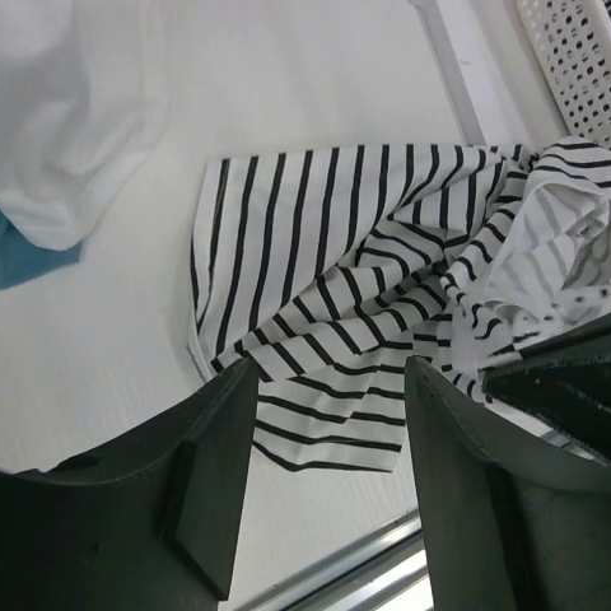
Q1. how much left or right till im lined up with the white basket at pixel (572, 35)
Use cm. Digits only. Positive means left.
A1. -20.3

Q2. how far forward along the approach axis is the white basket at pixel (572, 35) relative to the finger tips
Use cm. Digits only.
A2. 36.2

